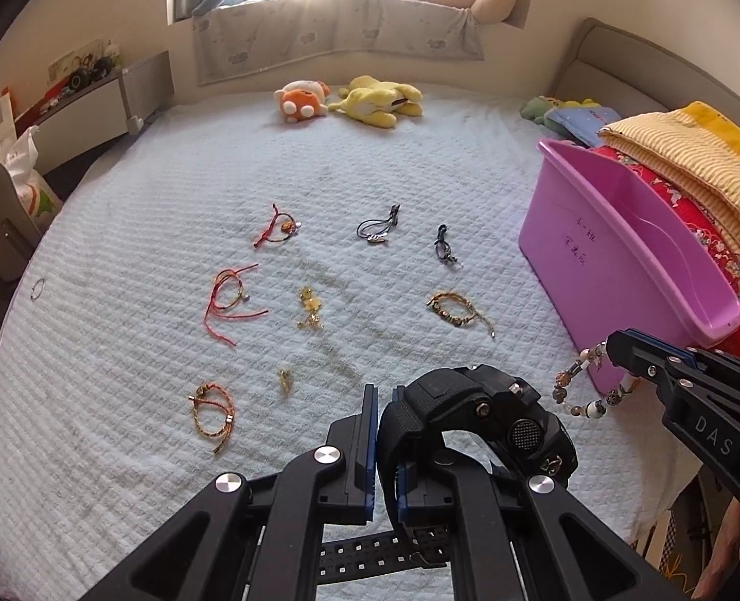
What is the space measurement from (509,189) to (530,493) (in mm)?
668

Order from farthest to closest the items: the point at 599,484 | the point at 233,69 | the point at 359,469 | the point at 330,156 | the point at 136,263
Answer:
1. the point at 233,69
2. the point at 330,156
3. the point at 136,263
4. the point at 599,484
5. the point at 359,469

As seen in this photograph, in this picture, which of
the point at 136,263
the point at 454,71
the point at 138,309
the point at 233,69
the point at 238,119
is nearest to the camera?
the point at 138,309

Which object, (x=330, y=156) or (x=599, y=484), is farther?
(x=330, y=156)

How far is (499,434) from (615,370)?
33.6 centimetres

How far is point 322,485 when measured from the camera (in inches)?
2.74

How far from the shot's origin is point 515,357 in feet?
1.148

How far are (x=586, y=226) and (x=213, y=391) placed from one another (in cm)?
47.2

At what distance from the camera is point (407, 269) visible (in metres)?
0.426

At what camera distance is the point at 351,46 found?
933 millimetres

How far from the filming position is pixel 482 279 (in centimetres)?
43.0

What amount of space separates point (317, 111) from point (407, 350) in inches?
28.78

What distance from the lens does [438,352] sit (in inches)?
13.70

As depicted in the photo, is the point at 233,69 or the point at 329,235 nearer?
the point at 329,235

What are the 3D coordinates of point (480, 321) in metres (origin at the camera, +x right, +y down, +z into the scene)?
(0.140, 0.026, 0.383)

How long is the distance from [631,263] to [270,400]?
404mm

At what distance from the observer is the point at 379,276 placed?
415 millimetres

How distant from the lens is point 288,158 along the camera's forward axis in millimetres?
604

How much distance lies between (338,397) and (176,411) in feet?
0.601

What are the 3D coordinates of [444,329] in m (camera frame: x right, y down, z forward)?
(0.089, 0.034, 0.367)

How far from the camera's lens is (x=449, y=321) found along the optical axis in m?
0.378

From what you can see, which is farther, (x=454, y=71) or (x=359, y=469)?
(x=454, y=71)

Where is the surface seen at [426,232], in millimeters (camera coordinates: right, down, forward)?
(87, -106, 482)
